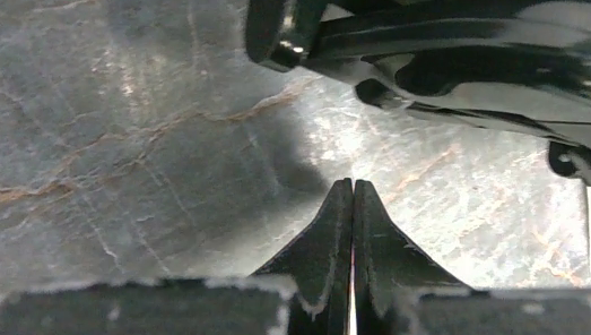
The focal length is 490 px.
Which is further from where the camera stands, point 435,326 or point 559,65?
point 559,65

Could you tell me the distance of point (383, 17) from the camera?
0.071 m

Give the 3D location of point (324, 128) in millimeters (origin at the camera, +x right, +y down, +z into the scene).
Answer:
(9, -12, 148)

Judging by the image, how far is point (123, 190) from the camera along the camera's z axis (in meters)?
0.119

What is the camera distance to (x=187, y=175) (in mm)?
127

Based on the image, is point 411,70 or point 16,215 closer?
point 411,70

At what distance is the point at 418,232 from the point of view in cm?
18.2

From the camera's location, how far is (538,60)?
0.191 feet

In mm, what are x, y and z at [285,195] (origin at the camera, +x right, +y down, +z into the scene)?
(-2, 8, 145)

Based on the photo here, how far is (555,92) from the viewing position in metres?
0.060

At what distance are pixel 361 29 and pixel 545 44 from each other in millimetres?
28

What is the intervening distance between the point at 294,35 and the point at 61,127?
0.192 feet

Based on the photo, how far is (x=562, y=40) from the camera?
55mm

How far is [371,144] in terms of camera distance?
0.526 feet

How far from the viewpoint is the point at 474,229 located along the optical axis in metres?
0.203

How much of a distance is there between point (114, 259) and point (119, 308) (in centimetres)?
9.2

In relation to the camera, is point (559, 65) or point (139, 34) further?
point (139, 34)

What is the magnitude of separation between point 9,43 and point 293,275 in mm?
72

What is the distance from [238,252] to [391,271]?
0.218 feet

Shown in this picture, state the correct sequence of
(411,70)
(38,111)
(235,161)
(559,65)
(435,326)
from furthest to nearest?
1. (235,161)
2. (38,111)
3. (411,70)
4. (559,65)
5. (435,326)

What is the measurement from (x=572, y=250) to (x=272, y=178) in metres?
0.208

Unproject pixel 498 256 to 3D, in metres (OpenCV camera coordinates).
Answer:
(0.094, 0.041, 0.219)

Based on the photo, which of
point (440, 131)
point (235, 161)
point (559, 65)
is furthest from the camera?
point (440, 131)
